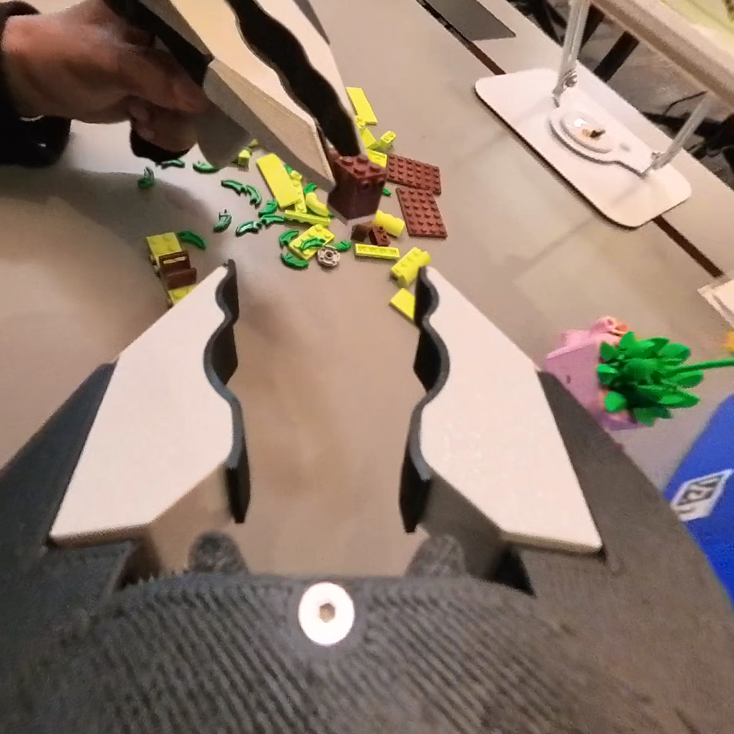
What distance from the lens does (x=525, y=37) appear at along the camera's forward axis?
1.826 feet

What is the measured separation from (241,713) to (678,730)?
0.041 m

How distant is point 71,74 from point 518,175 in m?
0.362

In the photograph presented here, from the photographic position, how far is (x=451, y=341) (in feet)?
0.329

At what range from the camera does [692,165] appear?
523 millimetres

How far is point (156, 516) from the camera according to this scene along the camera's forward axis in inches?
2.54

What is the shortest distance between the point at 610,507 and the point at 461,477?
2.1cm

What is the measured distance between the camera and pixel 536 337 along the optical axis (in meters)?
0.324

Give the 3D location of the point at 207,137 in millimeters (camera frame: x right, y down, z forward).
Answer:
(-74, -108, 187)

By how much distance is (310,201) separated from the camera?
296 mm

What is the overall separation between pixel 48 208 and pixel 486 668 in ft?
0.992

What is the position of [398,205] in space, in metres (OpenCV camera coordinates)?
(0.023, -0.130, 0.338)

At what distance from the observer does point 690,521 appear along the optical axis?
0.815ft

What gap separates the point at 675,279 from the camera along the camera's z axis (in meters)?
0.410

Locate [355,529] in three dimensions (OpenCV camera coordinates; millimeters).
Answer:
(-7, 75, 228)

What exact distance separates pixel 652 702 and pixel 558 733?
0.034ft

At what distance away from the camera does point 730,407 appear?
1.093 ft
